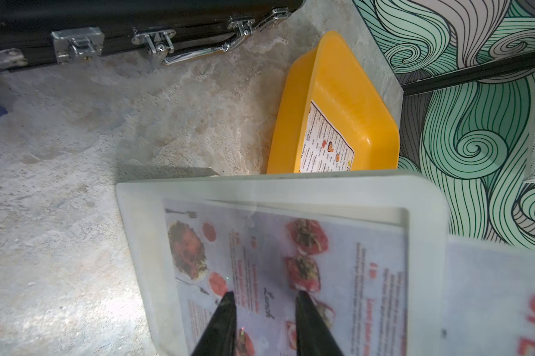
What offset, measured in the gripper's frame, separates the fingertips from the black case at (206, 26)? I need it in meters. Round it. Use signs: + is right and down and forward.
-0.05, -0.13, 0.17
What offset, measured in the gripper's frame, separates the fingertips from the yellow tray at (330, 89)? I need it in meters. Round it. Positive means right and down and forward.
0.12, -0.07, 0.35
